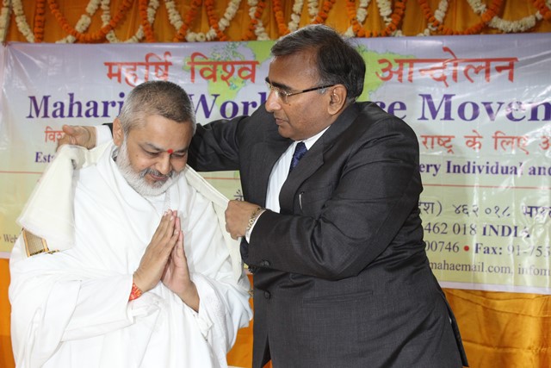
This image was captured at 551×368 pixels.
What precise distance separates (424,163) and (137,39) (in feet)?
7.66

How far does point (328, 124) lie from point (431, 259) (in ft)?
7.14

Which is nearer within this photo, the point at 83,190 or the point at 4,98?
the point at 83,190

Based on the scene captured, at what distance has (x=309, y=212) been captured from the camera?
6.97 ft

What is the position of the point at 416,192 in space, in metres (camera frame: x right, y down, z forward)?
(0.48, 0.03, 2.11)

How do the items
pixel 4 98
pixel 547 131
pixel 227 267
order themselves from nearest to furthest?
pixel 227 267, pixel 547 131, pixel 4 98

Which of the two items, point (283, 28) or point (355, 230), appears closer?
point (355, 230)

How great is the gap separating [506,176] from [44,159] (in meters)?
3.37

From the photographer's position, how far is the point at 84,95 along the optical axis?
466 cm

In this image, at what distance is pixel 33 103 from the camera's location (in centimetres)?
473

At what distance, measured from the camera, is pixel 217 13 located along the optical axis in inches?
181

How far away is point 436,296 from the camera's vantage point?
7.29 ft

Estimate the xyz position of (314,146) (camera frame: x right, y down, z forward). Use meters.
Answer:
(0.14, -0.14, 2.22)

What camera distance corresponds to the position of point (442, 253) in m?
4.11

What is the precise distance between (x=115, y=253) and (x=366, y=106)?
1064 mm

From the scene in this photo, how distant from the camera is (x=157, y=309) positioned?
215 centimetres

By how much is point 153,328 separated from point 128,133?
2.33ft

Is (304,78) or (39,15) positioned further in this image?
(39,15)

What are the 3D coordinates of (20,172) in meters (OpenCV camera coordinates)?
(-1.97, -0.09, 4.74)

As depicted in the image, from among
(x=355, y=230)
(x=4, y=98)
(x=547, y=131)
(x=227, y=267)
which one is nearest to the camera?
(x=355, y=230)

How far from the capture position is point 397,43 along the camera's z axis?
4172 mm

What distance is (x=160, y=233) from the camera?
6.90ft

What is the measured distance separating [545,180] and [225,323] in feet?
8.63
